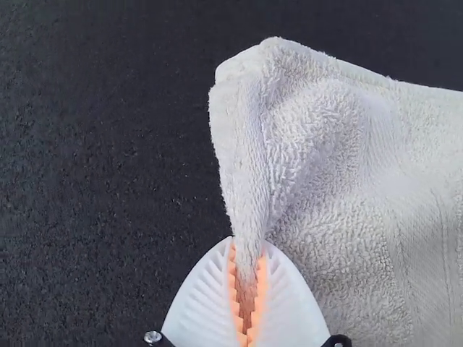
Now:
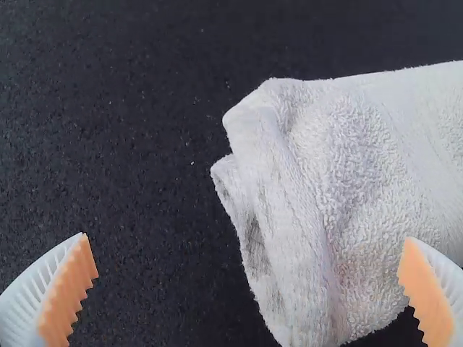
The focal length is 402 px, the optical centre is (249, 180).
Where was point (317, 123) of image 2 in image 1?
moved
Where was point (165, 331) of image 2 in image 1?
out of view
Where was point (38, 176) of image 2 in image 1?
out of view
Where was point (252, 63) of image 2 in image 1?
out of view
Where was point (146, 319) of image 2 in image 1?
out of view
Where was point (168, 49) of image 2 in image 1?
out of view
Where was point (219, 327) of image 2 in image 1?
out of view
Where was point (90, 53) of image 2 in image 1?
out of view
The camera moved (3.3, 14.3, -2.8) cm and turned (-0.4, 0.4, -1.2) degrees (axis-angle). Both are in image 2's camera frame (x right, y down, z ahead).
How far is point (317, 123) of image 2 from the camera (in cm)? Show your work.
In image 1: it moved, so can't triangulate
Depth ≈ 14.2 cm
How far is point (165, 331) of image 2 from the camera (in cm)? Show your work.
In image 1: out of view, so can't triangulate
Depth ≈ 14.1 cm
